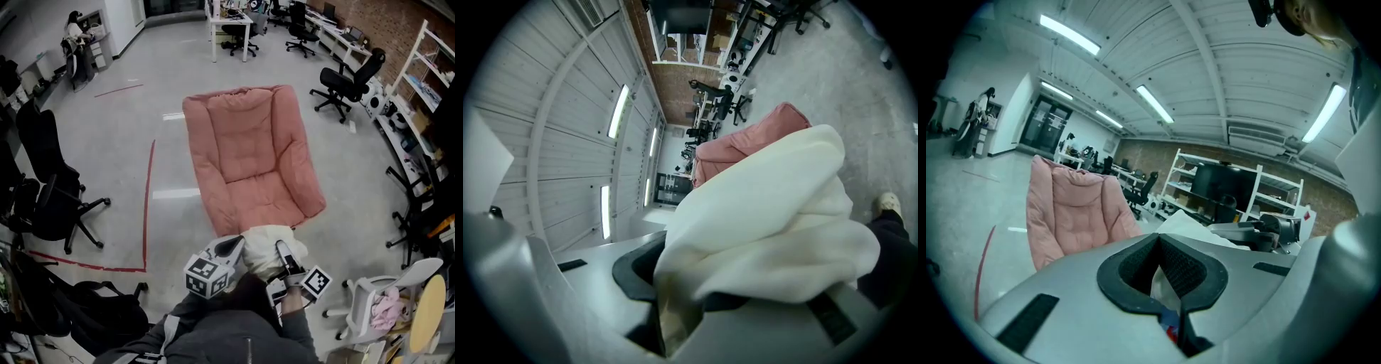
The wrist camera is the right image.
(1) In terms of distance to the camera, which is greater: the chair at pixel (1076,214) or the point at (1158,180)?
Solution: The point at (1158,180).
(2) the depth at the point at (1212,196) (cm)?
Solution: Approximately 204.3cm.
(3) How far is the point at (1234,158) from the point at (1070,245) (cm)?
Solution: Approximately 344.9cm.
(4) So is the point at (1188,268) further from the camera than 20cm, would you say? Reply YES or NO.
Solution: NO.
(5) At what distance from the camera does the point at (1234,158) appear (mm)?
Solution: Approximately 2504mm.
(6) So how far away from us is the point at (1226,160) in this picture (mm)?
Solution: Approximately 2634mm.
